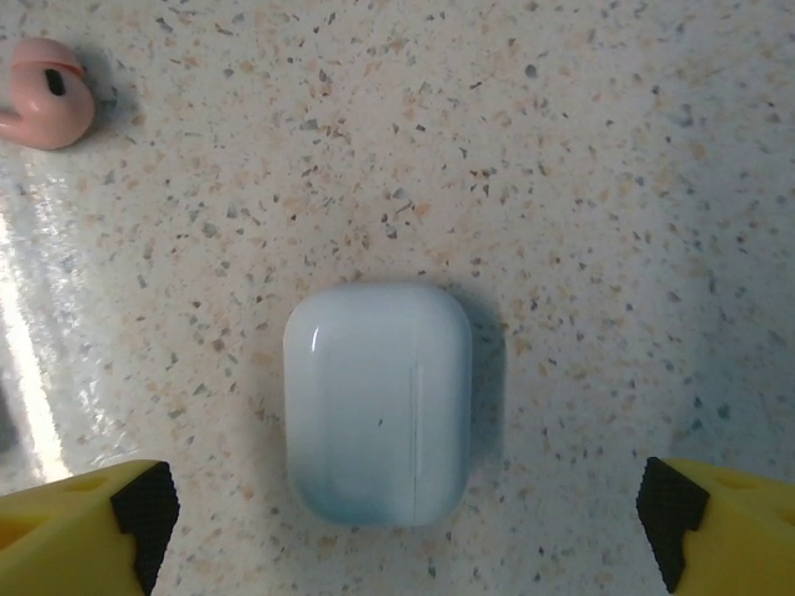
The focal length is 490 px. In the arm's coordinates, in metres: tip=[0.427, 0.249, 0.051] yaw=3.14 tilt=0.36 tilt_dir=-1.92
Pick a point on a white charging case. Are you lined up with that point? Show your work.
White charging case: at (375, 402)
Spot straight below the gripper: (396, 444)
Gap right in the image ~ -0.005 m
Gap up in the image ~ 0.010 m
Image right, in the arm's axes = (cos(yaw), sin(yaw)) = (cos(3.14), sin(3.14)) = (-1.000, 0.002)
Image up, in the arm's axes = (-sin(yaw), cos(yaw)) = (-0.002, -1.000)
Move = gap right * image right + gap up * image up = -0.005 * (-1.000, 0.002) + 0.010 * (-0.002, -1.000) = (0.005, -0.010) m
Target = tip + move = (0.427, 0.249) + (0.005, -0.010) = (0.432, 0.239) m
Distance to move = sqrt(0.005**2 + (-0.010)**2) = 0.011 m
Lined up (within 0.02 m)? 0.011 < 0.02, so yes
